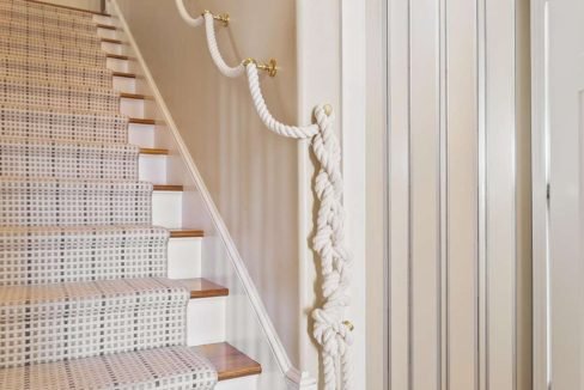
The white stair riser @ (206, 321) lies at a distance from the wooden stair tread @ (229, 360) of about 0.23m.
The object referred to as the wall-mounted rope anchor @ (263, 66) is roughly 0.11m long.
